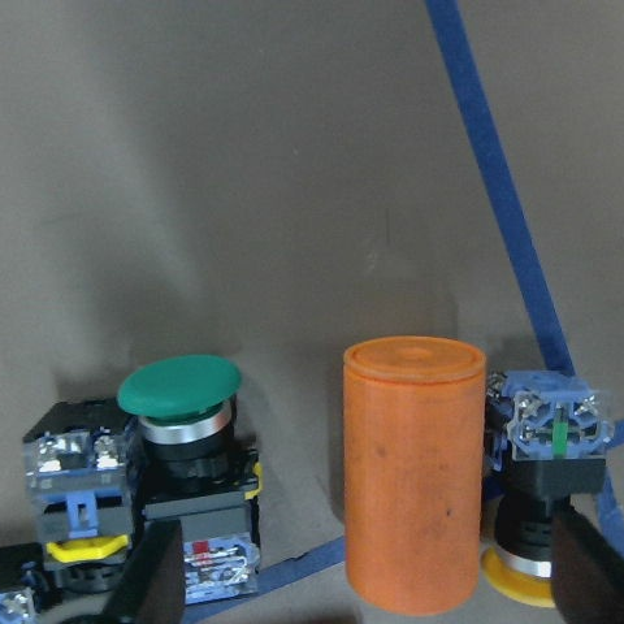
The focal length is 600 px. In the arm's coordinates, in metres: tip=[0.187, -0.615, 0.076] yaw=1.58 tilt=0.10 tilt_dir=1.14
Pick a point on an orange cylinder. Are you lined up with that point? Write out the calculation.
Orange cylinder: pixel (412, 473)
Spot straight below the gripper: (341, 466)
Offset right in the image: about 0.021 m
Offset up in the image: about 0.003 m
Image right, in the arm's axes = (cos(yaw), sin(yaw)) = (cos(1.58), sin(1.58)) = (-0.009, 1.000)
Image up, in the arm's axes = (-sin(yaw), cos(yaw)) = (-1.000, -0.009)
Move = offset right * image right + offset up * image up = 0.021 * (-0.009, 1.000) + 0.003 * (-1.000, -0.009) = (-0.003, 0.021) m
Target = tip + move = (0.187, -0.615) + (-0.003, 0.021) = (0.184, -0.594) m
Length of the move = sqrt((-0.003)^2 + 0.021^2) = 0.021 m
Lined up (within 0.02 m)? 0.021 >= 0.02, so no
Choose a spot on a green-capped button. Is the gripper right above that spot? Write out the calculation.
Green-capped button: pixel (180, 389)
Spot straight below the gripper: (341, 466)
Offset right in the image: about -0.052 m
Offset up in the image: about 0.030 m
Image right, in the arm's axes = (cos(yaw), sin(yaw)) = (cos(1.58), sin(1.58)) = (-0.009, 1.000)
Image up, in the arm's axes = (-sin(yaw), cos(yaw)) = (-1.000, -0.009)
Move = offset right * image right + offset up * image up = -0.052 * (-0.009, 1.000) + 0.030 * (-1.000, -0.009) = (-0.030, -0.052) m
Target = tip + move = (0.187, -0.615) + (-0.030, -0.052) = (0.157, -0.667) m
Length of the move = sqrt((-0.030)^2 + (-0.052)^2) = 0.060 m
Lined up (within 0.02 m)? 0.060 >= 0.02, so no
